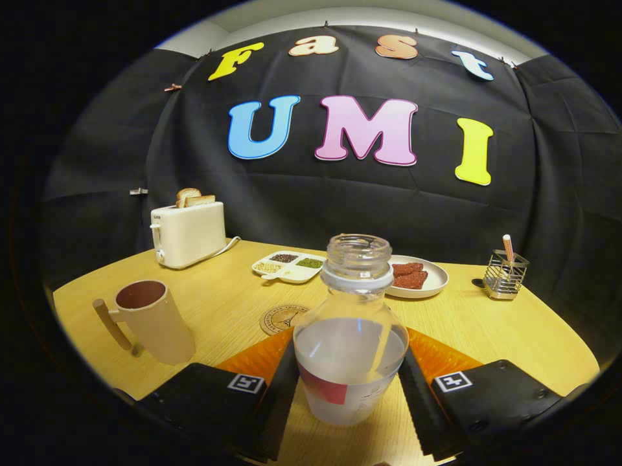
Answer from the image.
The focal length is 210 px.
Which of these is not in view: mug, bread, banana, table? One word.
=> Banana
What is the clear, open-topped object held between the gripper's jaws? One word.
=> Bottle
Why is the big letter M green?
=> It isn't green; it's pink.
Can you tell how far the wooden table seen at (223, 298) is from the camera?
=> Approx. 34.6 cm
